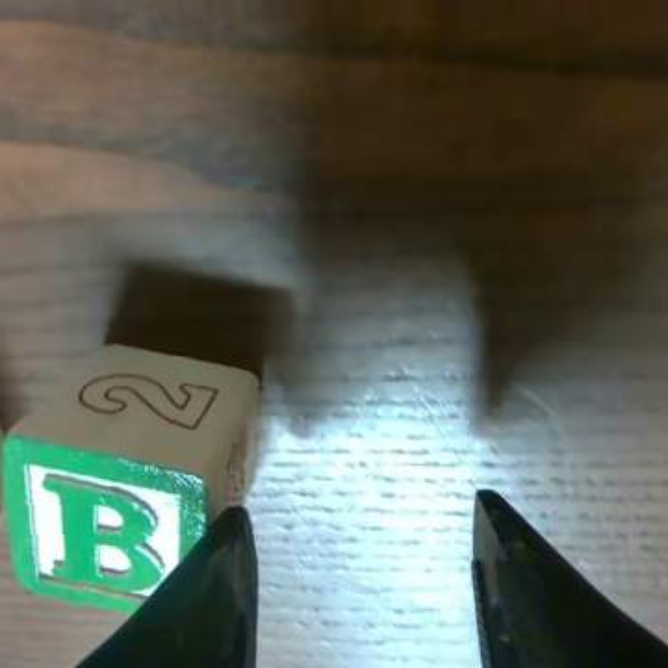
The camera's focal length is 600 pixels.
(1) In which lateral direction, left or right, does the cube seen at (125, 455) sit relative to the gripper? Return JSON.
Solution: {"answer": "left"}
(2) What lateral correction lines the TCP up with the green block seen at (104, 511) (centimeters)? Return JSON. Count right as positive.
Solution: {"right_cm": -3.5}
